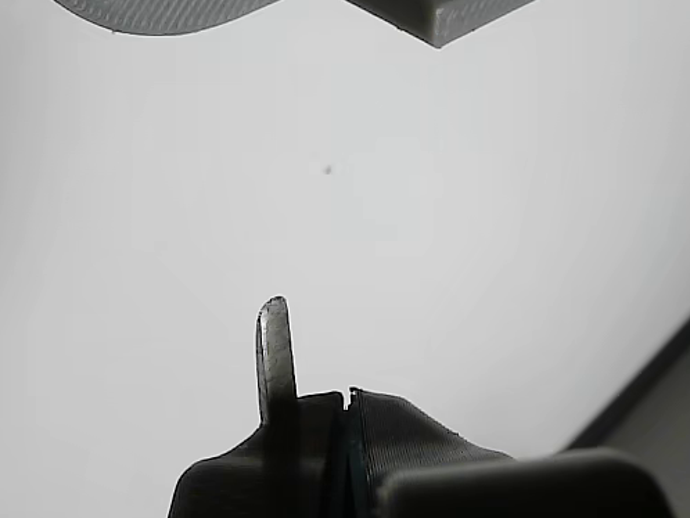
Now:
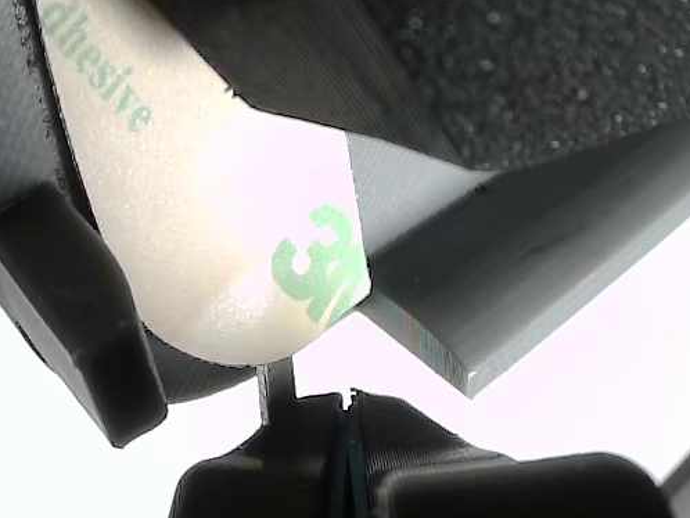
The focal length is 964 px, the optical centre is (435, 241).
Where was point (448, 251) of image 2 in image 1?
out of view
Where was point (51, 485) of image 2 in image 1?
out of view
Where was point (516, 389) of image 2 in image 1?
[445, 264]
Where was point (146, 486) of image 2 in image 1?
[61, 299]
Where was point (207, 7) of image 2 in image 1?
out of view
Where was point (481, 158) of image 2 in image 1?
out of view
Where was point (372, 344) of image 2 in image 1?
[302, 168]
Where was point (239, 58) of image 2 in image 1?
out of view
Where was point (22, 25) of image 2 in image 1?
out of view
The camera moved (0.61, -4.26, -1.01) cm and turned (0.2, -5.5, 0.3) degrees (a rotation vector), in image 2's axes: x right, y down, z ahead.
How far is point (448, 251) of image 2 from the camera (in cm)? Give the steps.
In image 1: out of view, so can't triangulate
Depth by eye ≈ 12.9 cm
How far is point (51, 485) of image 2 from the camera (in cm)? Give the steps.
In image 1: out of view, so can't triangulate
Depth by eye ≈ 17.6 cm
